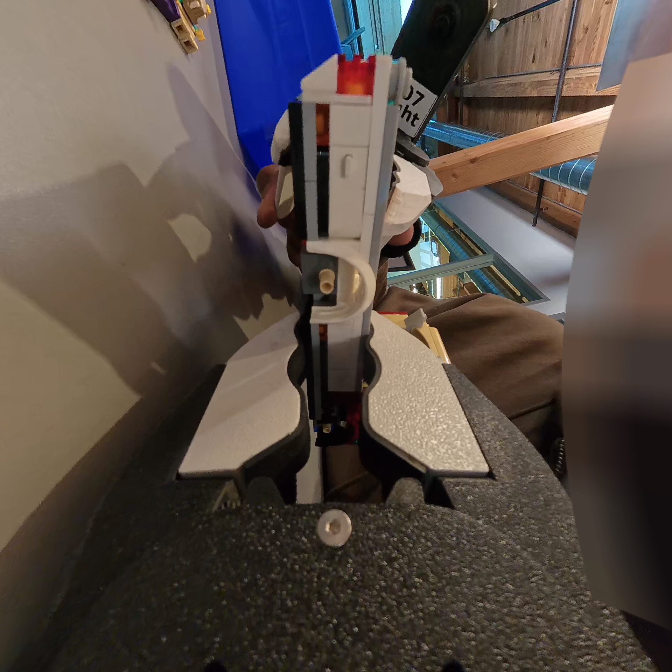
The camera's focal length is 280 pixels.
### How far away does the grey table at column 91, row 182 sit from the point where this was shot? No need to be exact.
It's 9 cm away.

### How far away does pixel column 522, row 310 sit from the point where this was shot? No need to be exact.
It's 35 cm away.

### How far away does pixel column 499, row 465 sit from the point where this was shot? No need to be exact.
It's 6 cm away.

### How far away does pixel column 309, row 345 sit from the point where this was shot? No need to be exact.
It's 12 cm away.

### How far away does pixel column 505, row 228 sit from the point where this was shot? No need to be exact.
It's 343 cm away.

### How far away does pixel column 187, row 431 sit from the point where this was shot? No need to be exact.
It's 7 cm away.

